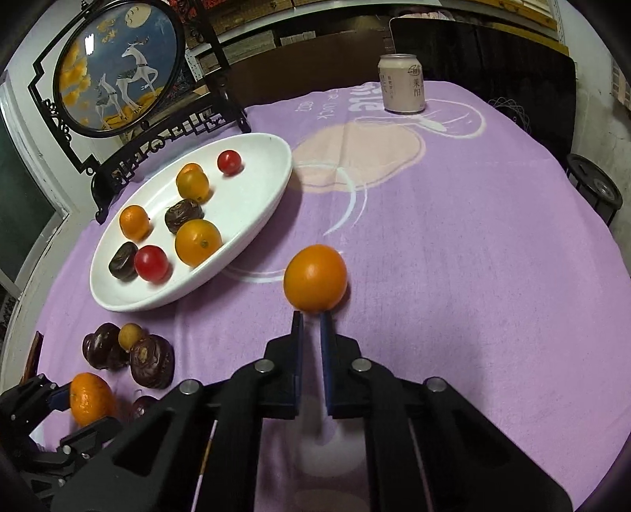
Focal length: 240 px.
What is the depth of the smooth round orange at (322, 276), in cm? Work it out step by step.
True size ≈ 3.4 cm
Endpoints: (283, 287), (346, 271)
Apparent size = √((346 - 283)² + (287 - 271)²) = 65 px
Depth = focal length · true size / apparent size = 240 · 3.4 / 65 = 12.6 cm
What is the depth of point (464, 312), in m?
0.11
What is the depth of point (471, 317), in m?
0.10
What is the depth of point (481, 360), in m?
0.09
